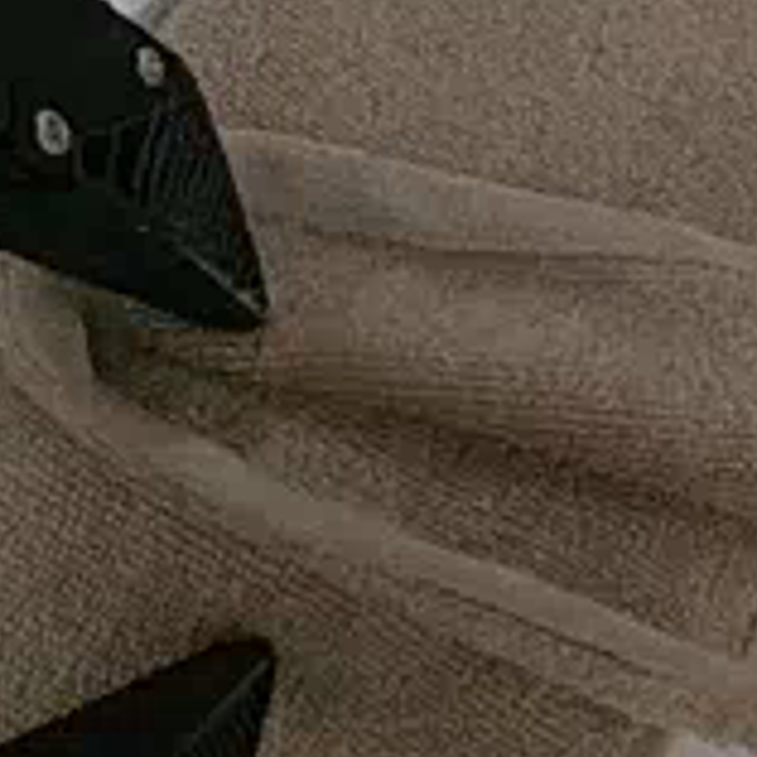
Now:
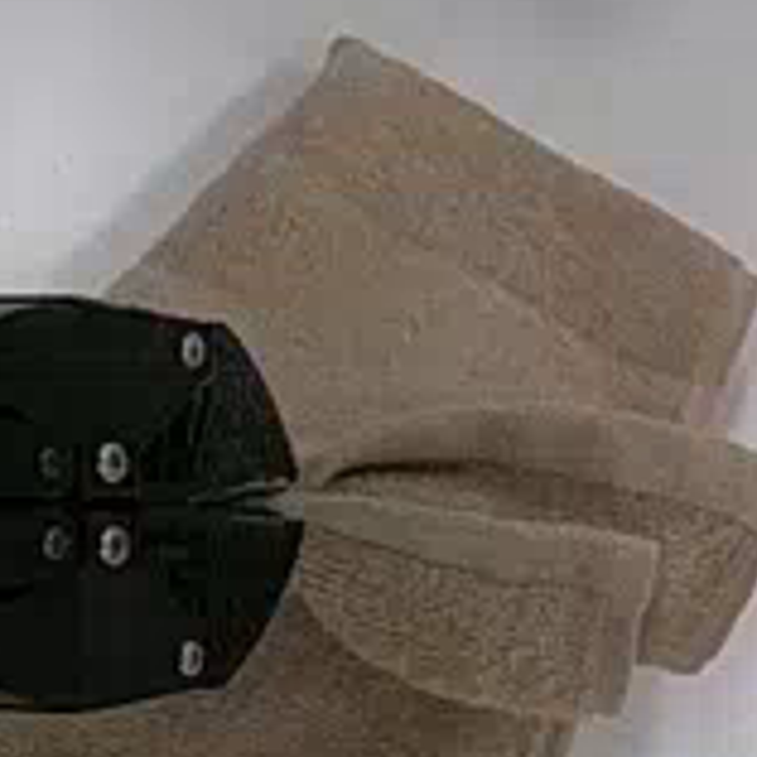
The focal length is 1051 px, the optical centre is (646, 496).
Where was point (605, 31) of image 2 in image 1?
out of view
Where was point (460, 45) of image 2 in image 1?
out of view
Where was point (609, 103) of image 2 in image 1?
out of view
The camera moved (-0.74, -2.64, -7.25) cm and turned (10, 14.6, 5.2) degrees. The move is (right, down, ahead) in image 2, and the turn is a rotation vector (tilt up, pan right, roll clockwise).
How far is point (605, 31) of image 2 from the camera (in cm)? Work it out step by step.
Match in image 1: out of view, so can't triangulate
Estimated depth ≈ 46.4 cm
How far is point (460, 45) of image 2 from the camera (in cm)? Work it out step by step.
Match in image 1: out of view, so can't triangulate
Estimated depth ≈ 41.1 cm
